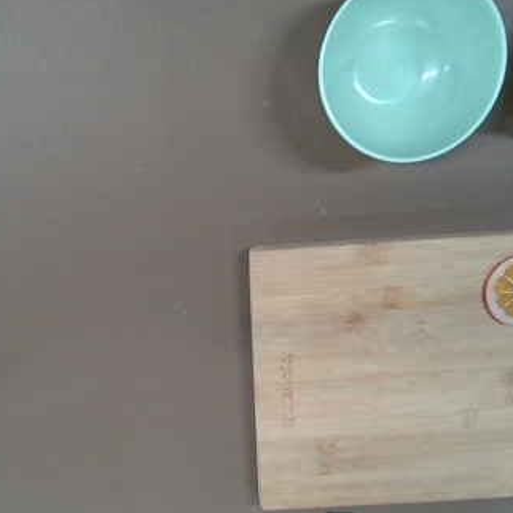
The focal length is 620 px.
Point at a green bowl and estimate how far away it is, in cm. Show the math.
Pixel: (415, 50)
Opposite edges: (319, 62), (505, 62)
Size in the image = 505 - 319 = 186 px
Real size ≈ 11.8 cm
Distance from the camera = focal length · real size / size in the image = 620 · 11.8 / 186 = 39.3 cm
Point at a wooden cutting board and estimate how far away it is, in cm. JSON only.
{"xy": [397, 395], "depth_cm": 51.2}
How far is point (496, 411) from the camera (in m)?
0.52
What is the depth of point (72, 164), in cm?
47.2
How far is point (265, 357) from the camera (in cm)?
50.4
